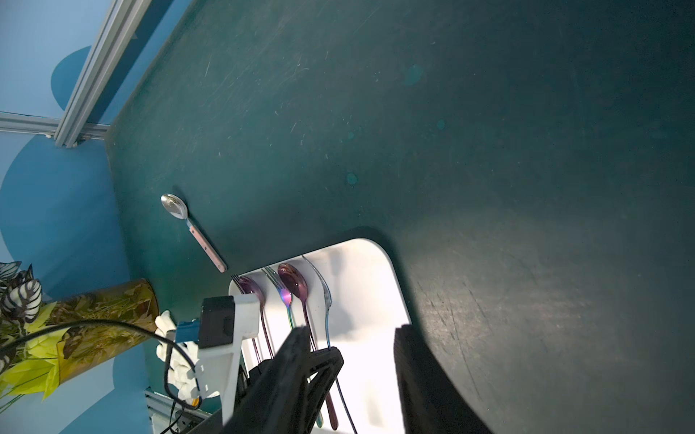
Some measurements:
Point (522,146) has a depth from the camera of 20 cm.
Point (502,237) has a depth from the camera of 21 cm.
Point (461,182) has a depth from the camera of 22 cm.
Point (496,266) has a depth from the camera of 21 cm.
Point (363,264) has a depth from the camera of 28 cm.
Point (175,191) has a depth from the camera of 51 cm.
